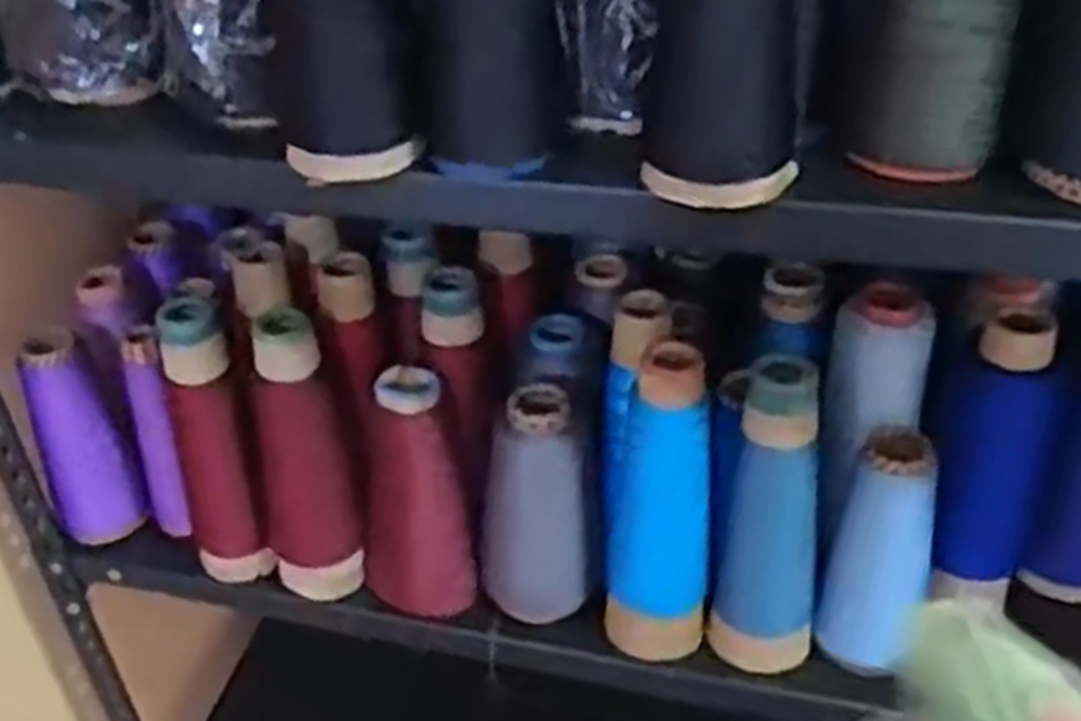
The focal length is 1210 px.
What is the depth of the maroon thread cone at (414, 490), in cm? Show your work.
Edge pixels: (421, 366), (421, 617)
True size ≈ 17.2 cm
Size in the image = 617 − 366 = 251 px
Depth = focal length × true size ÷ size in the image = 1210 × 17.2 ÷ 251 = 82.9 cm
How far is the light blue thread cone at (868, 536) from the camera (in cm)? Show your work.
Edge pixels: (909, 427), (855, 672)
True size ≈ 15.6 cm
Size in the image = √((909 − 855)² + (672 − 427)²) = 251 px
Depth = focal length × true size ÷ size in the image = 1210 × 15.6 ÷ 251 = 75.2 cm
